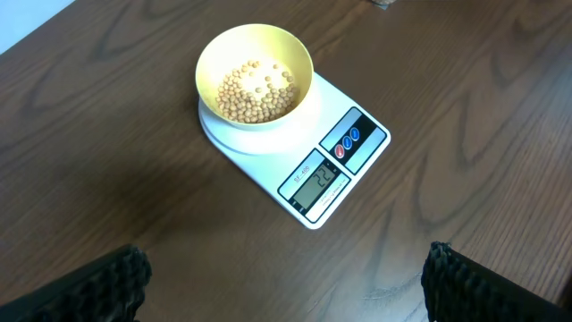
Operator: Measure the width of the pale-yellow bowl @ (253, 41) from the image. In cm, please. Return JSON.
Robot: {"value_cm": 11.9}
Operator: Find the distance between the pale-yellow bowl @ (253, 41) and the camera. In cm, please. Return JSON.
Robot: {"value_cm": 32.5}
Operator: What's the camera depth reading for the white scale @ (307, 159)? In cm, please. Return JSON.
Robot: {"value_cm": 32.9}
